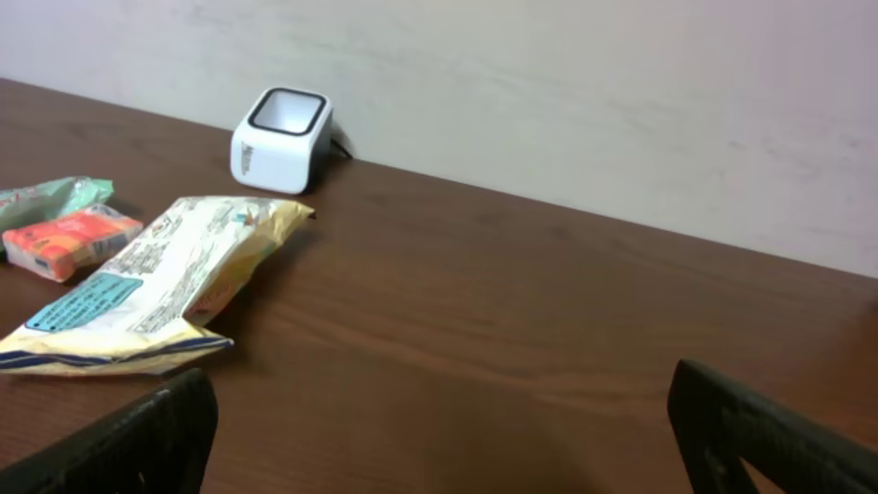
To head to the small orange packet, should the small white scanner move down or up in the image? Answer in JSON.
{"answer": "down"}

Taking the small orange packet as the fixed target, in which direction, right or left, must the small white scanner travel within the frame? Answer in JSON.
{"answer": "left"}

Is the small white scanner supposed to come closer to the camera or go farther from the camera to get to the small orange packet? Answer in JSON.
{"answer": "closer"}

